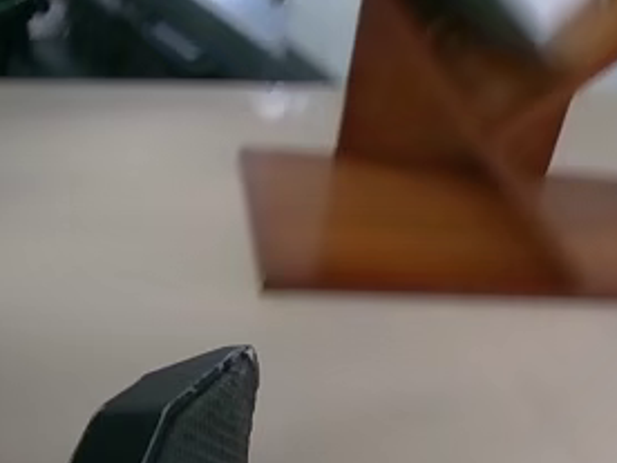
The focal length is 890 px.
which one closer to camera, point 280,282 or point 195,397?
1) point 195,397
2) point 280,282
1
How far away from the viewer does point 390,101 sit?
1) 52 centimeters
2) 24 centimeters
1
For this image, determine the depth of point 347,121.
1) 25 centimeters
2) 54 centimeters
2
need distance point 195,397 to point 300,303
1) 101 centimeters
2) 34 centimeters
3) 59 centimeters
2
From point 347,121, how far is point 280,282?
1) 14 centimeters
2) 7 centimeters
3) 31 centimeters
1
Guess how far point 300,303 is from the lens.
1) 42 centimeters
2) 23 centimeters
1
